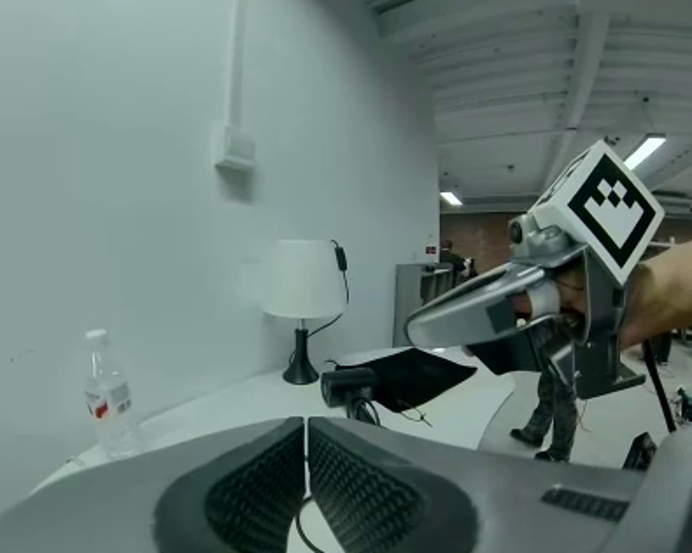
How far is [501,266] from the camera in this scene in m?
0.22

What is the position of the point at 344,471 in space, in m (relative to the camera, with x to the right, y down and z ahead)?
(0.001, 0.069, 0.080)

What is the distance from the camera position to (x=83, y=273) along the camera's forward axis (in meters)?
0.31

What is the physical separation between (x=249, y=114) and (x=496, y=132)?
3.30 m

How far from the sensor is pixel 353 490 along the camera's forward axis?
0.08 m

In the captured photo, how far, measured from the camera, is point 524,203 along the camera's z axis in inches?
176.15

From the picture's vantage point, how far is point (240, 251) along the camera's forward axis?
0.60m

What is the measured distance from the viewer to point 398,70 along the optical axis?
1442 millimetres

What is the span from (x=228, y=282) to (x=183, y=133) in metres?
0.35

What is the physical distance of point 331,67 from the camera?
2.879 ft

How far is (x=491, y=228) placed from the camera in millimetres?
4660

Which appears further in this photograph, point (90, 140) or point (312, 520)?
point (90, 140)

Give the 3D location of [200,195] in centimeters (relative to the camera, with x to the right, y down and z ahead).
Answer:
(-30.5, -18.0, 50.1)

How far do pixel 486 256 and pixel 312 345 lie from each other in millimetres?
4726

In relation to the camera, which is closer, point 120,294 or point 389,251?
point 120,294

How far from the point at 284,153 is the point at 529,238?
26.98 inches

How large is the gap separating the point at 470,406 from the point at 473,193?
5027 mm

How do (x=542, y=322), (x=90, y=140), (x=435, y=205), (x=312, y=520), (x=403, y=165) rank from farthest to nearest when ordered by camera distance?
1. (x=435, y=205)
2. (x=403, y=165)
3. (x=90, y=140)
4. (x=312, y=520)
5. (x=542, y=322)

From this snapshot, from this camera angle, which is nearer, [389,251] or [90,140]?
[90,140]

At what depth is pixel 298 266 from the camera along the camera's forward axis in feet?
1.83

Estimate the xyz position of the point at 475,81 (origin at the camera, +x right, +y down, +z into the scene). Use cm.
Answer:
(117.2, -169.0, 196.7)

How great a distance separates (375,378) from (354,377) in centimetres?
4.8

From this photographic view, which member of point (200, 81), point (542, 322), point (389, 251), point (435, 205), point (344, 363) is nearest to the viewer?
point (542, 322)
